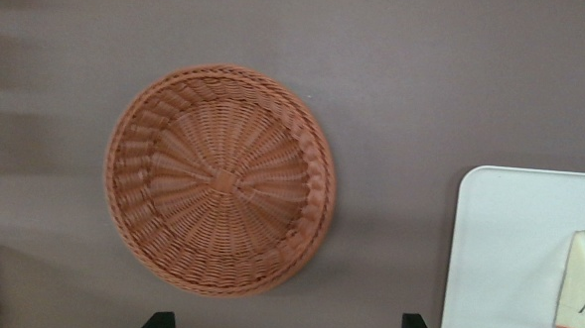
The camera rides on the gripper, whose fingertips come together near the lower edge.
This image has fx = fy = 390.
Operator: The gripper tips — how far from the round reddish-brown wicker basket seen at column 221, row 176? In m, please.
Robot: ~0.381 m
